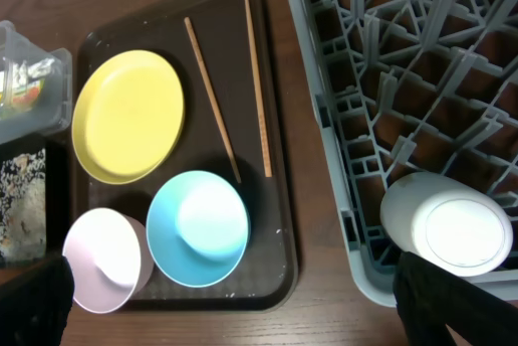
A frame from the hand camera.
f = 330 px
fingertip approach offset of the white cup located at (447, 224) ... 4 inches
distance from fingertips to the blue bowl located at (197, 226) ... 12 inches
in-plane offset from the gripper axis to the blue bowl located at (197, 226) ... left: 1 inch, down: 6 inches
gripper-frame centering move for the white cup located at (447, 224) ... right: 6 inches, down: 2 inches
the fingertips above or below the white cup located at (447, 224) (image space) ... below
